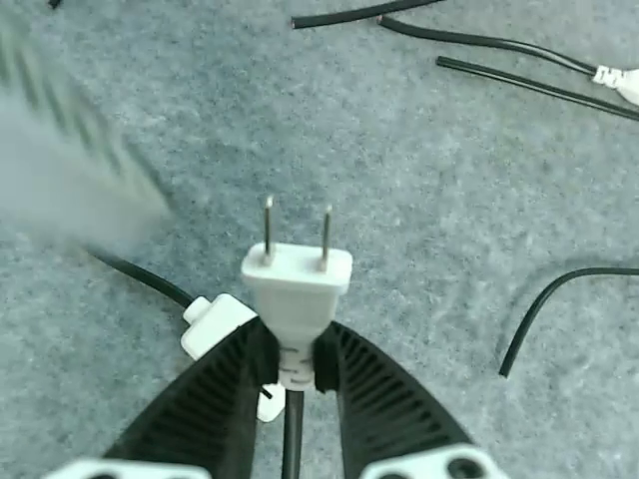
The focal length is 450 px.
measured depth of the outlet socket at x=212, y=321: 17.8 centimetres
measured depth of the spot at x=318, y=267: 10.0 centimetres
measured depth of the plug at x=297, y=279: 9.8 centimetres
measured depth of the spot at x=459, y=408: 19.6 centimetres
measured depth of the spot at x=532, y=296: 21.4 centimetres
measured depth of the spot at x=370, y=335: 20.0 centimetres
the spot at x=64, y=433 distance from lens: 17.7 centimetres
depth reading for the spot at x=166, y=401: 8.9 centimetres
